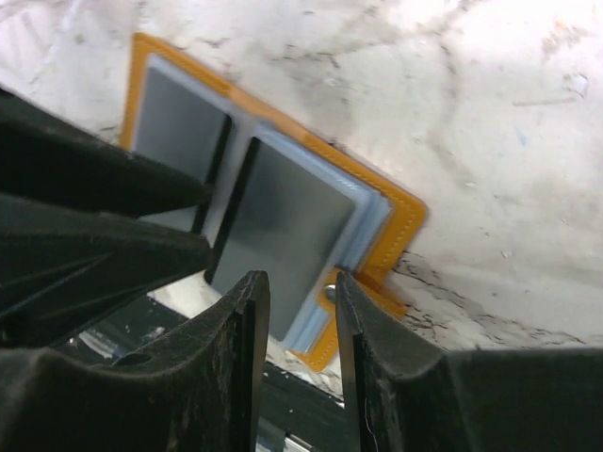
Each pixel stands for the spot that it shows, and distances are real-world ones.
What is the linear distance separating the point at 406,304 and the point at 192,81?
0.459 ft

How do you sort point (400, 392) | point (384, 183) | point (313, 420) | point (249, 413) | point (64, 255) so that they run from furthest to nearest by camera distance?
point (313, 420) > point (384, 183) > point (64, 255) > point (249, 413) > point (400, 392)

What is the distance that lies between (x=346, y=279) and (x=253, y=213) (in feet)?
0.228

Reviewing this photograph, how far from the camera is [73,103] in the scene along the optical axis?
0.246 m

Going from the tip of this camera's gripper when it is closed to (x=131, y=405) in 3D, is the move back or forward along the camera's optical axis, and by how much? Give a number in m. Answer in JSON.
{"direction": "back", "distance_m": 0.101}

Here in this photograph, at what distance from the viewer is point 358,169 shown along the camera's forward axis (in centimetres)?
16.3

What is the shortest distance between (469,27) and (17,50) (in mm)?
268

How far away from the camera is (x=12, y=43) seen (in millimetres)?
259

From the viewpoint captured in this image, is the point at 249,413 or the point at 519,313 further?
the point at 519,313

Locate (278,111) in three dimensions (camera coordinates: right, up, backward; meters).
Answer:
(-0.010, 0.049, -0.176)

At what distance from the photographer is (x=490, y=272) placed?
0.494 ft

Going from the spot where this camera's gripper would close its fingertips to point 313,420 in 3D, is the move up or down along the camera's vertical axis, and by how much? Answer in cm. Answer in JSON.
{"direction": "down", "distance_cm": 8.7}

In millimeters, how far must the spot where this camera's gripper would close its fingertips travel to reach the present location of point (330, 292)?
34

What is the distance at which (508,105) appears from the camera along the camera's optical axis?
13.2 cm

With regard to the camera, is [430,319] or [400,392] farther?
[430,319]

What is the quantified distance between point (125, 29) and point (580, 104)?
20.3cm

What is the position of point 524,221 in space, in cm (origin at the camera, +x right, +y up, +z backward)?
(7.8, 0.2, -13.9)

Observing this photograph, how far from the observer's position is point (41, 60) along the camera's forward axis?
0.249 m

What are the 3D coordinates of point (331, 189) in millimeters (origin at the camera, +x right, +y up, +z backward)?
(12, 15, -164)

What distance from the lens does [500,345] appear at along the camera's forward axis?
0.157 metres

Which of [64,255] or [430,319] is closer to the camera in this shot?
[64,255]

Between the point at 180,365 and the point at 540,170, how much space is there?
0.414ft

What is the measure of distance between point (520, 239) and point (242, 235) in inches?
4.63

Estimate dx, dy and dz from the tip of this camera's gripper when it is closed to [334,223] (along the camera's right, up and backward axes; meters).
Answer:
(0.014, 0.021, -0.018)

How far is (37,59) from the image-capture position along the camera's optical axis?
251 millimetres

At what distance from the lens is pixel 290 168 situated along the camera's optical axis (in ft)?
0.558

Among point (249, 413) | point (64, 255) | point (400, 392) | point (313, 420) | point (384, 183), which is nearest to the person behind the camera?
point (400, 392)
